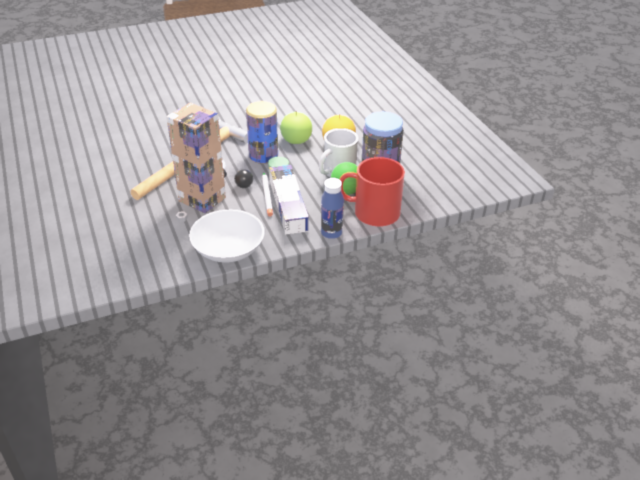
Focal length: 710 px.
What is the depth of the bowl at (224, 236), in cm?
132.1
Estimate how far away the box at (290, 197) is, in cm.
144.8
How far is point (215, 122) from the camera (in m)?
1.339
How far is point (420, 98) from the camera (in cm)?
178.7
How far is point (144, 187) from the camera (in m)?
1.451
